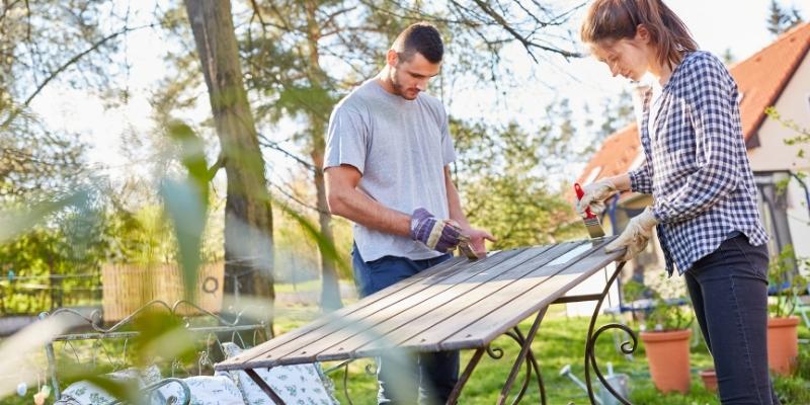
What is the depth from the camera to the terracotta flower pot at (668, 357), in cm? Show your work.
Edges: (665, 331), (665, 393)
Physical span across the view ≈ 34.2 cm
Span in the image = 393 - 331 = 62 px
Focal length ≈ 860 px
Depth = focal length * physical span / span in the image = 860 * 34.2 / 62 = 474.4 cm
